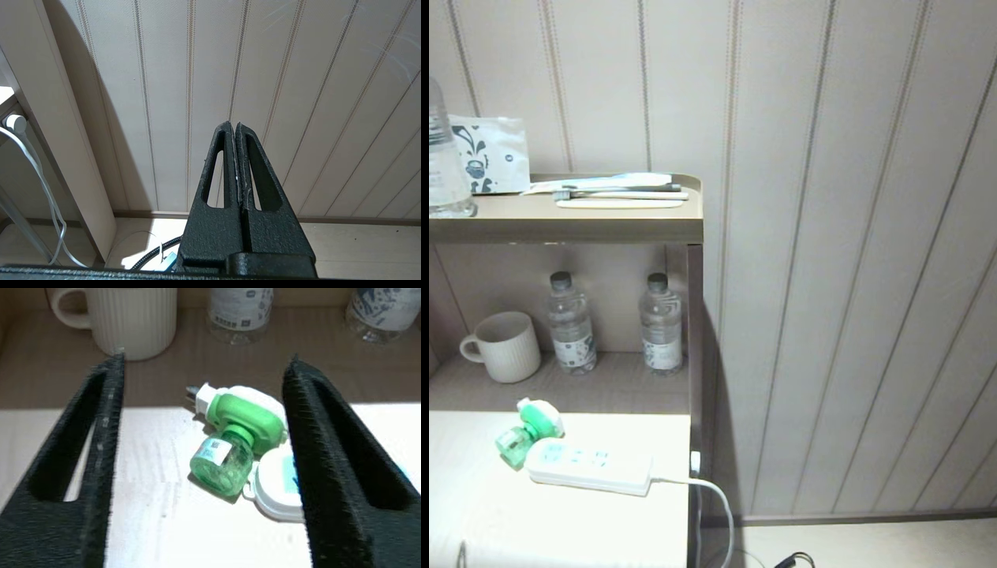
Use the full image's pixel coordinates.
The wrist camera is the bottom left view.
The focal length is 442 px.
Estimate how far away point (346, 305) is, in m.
0.508
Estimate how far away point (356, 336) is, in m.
0.476
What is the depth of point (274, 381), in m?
0.436
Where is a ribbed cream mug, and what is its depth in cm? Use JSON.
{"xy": [130, 295], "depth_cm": 38.9}
